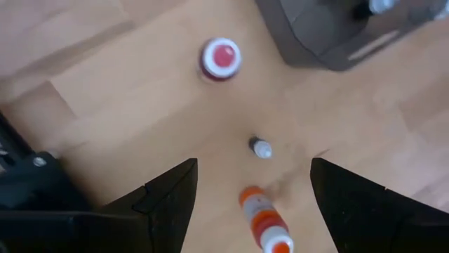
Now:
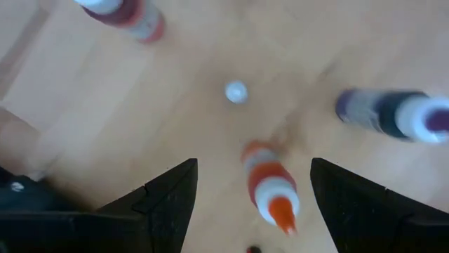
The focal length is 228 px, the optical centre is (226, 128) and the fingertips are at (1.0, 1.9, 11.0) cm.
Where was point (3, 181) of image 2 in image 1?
[24, 153]
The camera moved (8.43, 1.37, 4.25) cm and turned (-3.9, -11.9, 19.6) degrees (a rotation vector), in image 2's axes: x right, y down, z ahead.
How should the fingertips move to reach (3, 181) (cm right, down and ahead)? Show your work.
Same point in image 1: (24, 153)
Lens distortion: small
With the camera's turn undone = (24, 153) rotated by (3.9, 11.9, -19.6) degrees = (111, 185)
Disparity in x = 111 − 3 = 108 px
Pixels from centre = 111 − 226 = -115 px
Depth = (focal length × move right − pixels from centre × move ahead) / disparity = (228 × 8.43 − (-115) × 4.25) / 108 = (1922.04 − (-488.75)) / 108 = 2410.79 / 108 = 22.3 cm
Right of the camera ≈ -22.1 cm
Down from the camera ≈ 5.2 cm
Offset = (right, down, depth) − fingertips = (-22.1, 5.2, 22.3) − (1.0, 1.9, 11.0) = (-23.1, 3.3, 11.3) cm
Between the fingers? no
